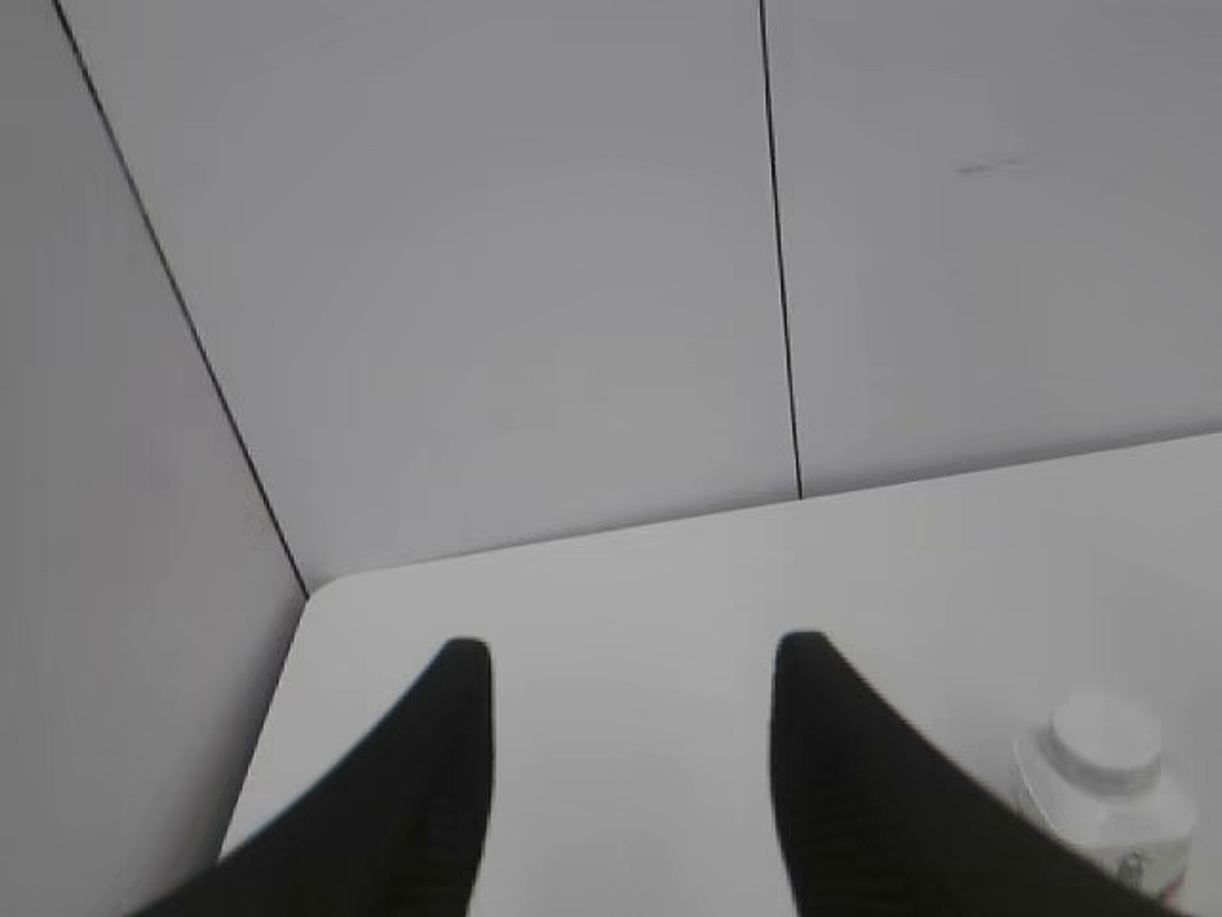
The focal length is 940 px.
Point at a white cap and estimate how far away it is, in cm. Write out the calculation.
Pixel: (1104, 740)
Endpoints: (1104, 694), (1104, 791)
Size in the image = 791 - 694 = 97 px
Physical size ~ 3.7 cm
Distance = focal length * physical size / size in the image = 940 * 3.7 / 97 = 35.9 cm
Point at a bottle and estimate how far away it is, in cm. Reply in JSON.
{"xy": [1093, 782], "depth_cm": 35.7}
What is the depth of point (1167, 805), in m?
0.356
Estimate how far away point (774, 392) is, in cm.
67.2
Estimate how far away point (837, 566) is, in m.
0.639
